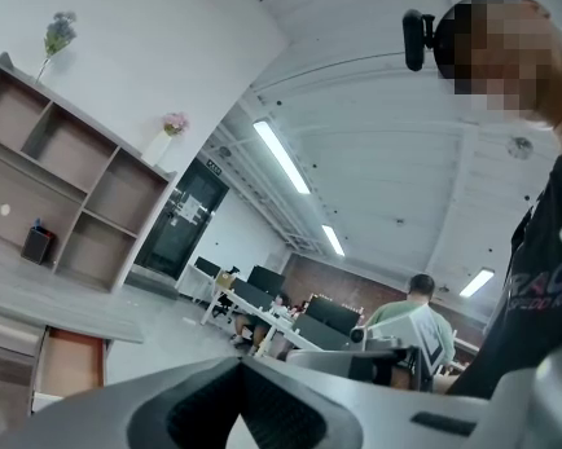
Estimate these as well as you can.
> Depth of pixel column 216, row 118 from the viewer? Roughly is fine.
Roughly 40 in.
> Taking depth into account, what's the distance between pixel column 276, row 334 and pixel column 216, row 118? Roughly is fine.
Roughly 98 in.
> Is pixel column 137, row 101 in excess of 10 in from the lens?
Yes.
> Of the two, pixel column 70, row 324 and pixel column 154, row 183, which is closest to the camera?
Pixel column 70, row 324.
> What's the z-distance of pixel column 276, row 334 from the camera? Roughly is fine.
Roughly 93 in.
